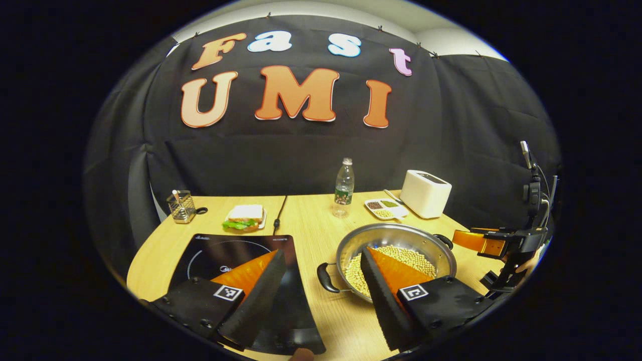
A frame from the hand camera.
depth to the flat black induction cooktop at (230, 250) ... 28.6 cm.
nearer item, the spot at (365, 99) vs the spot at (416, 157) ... The spot at (365, 99).
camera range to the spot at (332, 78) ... 61.0 cm.
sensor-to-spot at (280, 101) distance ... 60.8 cm.
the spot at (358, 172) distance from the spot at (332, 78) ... 57.2 cm.
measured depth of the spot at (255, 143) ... 66.3 cm.
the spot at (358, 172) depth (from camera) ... 85.4 cm.
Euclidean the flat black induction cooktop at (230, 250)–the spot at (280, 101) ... 66.3 cm.
